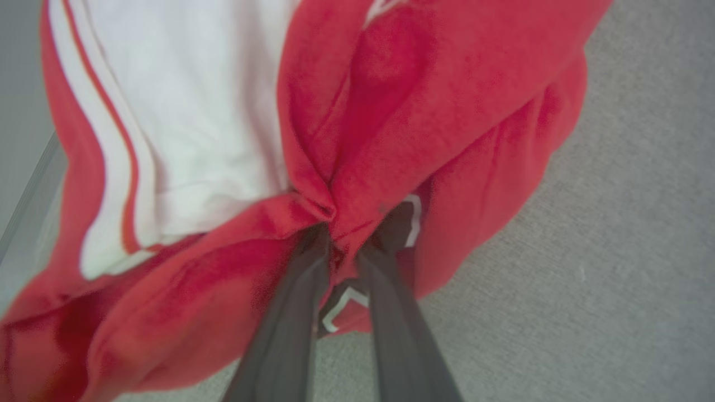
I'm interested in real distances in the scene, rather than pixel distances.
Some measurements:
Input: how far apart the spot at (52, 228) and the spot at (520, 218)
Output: approximately 206 mm
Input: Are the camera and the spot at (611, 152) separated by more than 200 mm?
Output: nope
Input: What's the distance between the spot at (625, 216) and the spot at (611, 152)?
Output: approximately 27 mm
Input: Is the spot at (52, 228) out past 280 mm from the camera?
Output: nope
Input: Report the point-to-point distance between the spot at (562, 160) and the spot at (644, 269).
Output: approximately 62 mm
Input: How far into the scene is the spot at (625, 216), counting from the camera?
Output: approximately 107 mm
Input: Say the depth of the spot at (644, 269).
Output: approximately 110 mm
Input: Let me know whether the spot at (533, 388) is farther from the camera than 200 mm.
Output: nope
